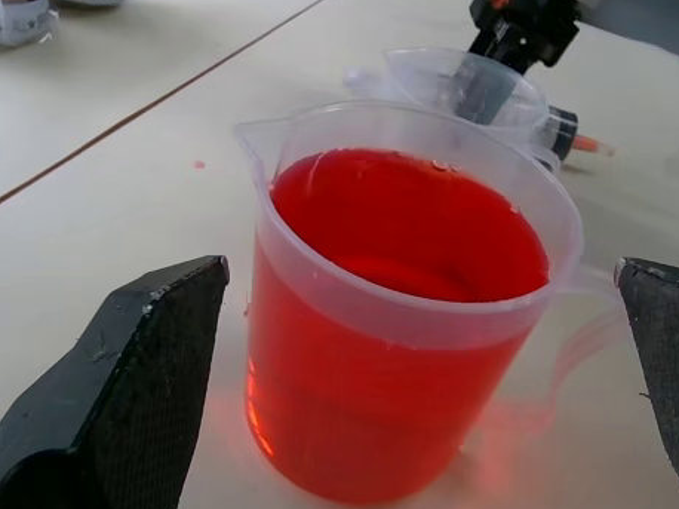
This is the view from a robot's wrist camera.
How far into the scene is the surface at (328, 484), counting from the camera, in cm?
I'd estimate 19 centimeters.
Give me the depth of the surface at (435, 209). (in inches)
About 8 inches.
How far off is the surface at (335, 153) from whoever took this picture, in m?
The depth is 0.19 meters.
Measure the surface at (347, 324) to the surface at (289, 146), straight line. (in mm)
Estimated: 62 millimeters.
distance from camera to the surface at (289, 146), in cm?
17 centimeters or so.
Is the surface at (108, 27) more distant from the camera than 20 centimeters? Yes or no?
Yes
